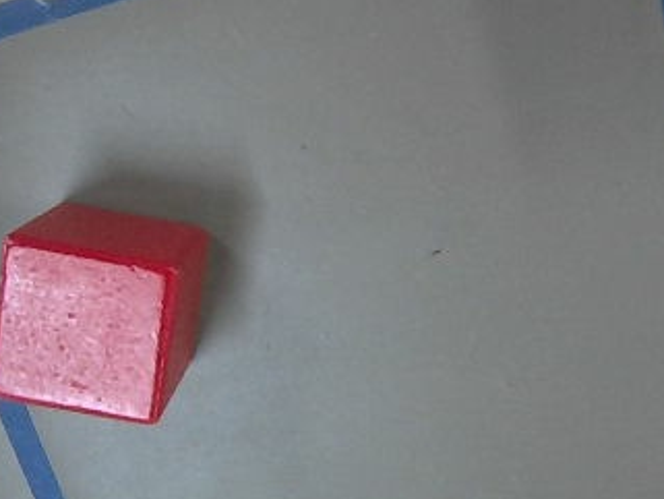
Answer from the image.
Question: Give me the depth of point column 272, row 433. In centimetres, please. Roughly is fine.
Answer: I'd estimate 33 centimetres.

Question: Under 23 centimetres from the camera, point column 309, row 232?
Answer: nope

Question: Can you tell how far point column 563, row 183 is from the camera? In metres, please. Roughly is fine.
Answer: The camera is 0.30 metres from point column 563, row 183.

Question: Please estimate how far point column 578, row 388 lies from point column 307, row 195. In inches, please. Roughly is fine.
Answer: Around 4 inches, point to point.

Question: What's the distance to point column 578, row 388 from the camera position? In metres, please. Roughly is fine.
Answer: The camera is 0.32 metres from point column 578, row 388.

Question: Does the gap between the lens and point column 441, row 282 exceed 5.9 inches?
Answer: yep

